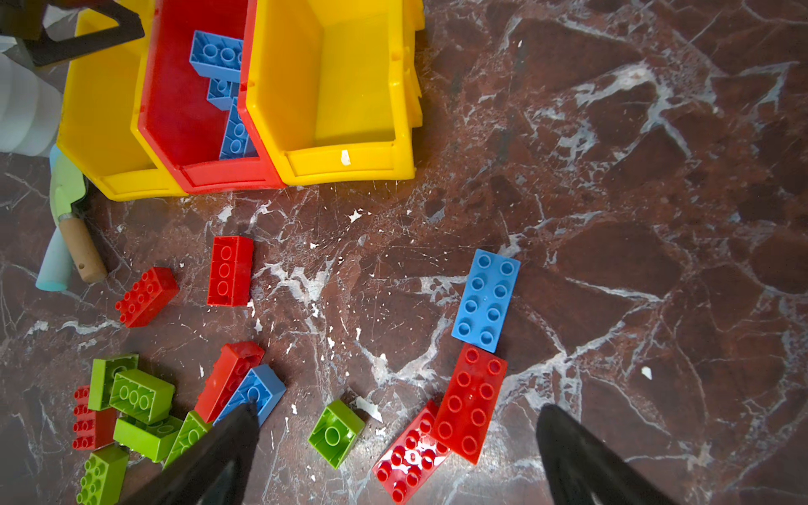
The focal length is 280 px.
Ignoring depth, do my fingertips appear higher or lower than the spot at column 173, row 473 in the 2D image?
Higher.
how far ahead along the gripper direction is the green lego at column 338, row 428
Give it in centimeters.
8.2 cm.
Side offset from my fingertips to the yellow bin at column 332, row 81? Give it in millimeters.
Left: 57 mm.
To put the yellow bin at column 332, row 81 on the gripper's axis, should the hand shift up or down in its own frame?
Up.
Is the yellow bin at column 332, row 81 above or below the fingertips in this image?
Above.
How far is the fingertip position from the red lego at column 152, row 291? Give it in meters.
0.329 m.
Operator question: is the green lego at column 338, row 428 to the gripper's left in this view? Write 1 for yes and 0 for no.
1
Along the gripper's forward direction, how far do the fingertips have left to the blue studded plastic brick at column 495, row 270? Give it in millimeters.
117 mm.
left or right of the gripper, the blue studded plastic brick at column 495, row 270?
Right.
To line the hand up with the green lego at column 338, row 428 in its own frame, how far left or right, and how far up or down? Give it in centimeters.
Left: 4.2 cm; down: 13.0 cm.
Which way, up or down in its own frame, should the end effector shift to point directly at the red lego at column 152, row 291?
Down.
